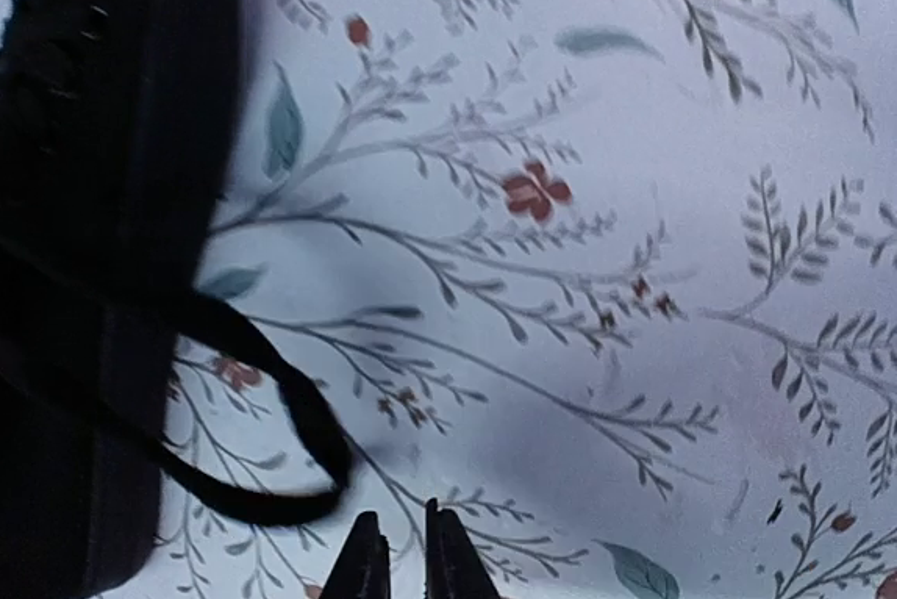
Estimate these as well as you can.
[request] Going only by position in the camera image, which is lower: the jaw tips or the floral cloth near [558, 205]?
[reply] The jaw tips
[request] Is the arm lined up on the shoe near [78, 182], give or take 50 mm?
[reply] No
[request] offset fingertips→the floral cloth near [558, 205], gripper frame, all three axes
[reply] Right by 33 mm, up by 50 mm and forward by 44 mm
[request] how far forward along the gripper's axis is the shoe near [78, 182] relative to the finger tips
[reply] 49 mm
